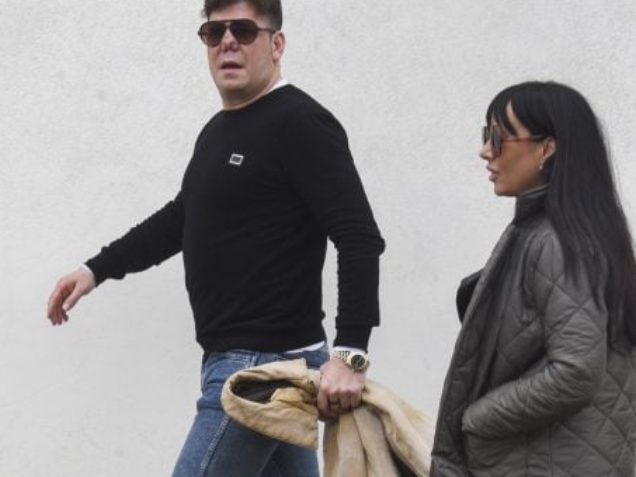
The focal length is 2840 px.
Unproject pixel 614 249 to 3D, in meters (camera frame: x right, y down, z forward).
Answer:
(0.58, 0.02, 5.54)

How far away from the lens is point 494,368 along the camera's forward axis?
5684mm

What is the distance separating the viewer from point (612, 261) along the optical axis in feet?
18.0

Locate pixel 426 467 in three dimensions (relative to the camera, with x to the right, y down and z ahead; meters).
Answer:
(0.23, 0.50, 6.18)

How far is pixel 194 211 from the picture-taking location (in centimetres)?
682

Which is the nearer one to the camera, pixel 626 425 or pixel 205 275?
pixel 626 425

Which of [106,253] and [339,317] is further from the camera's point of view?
[106,253]

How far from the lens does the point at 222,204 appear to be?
667 centimetres

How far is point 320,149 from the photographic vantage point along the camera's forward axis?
6.53m

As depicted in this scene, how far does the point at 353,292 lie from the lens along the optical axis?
20.9 ft

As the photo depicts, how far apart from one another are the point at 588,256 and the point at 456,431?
0.53m

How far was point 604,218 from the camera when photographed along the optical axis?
18.3 ft

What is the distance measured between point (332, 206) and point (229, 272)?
0.33 metres

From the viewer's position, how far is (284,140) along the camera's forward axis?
6.58m

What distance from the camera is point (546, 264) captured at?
5.46 meters

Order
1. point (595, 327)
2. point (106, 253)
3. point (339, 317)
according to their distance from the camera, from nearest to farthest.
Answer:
point (595, 327) → point (339, 317) → point (106, 253)

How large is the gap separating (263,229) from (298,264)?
0.46 feet

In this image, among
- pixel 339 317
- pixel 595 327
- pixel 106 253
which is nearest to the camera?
pixel 595 327

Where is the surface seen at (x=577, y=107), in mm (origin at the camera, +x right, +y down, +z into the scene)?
(521, -263, 5695)

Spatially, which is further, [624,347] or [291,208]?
[291,208]

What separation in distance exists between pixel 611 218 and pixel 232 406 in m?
1.04

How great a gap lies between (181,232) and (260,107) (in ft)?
3.01

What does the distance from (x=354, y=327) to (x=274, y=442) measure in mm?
455
